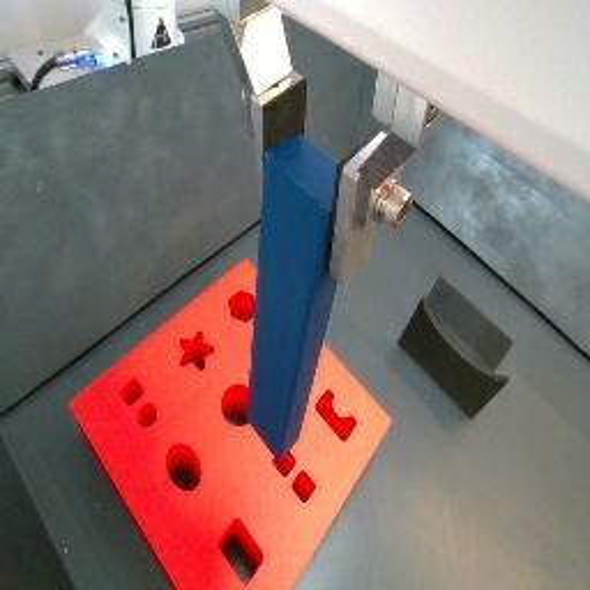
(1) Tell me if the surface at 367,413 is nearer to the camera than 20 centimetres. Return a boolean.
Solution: False
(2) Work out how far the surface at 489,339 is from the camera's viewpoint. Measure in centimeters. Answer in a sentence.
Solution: The surface at 489,339 sits about 50.9 centimetres away.
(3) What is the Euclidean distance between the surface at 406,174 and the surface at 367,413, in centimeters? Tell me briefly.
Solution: Best guess: 41.8 centimetres.
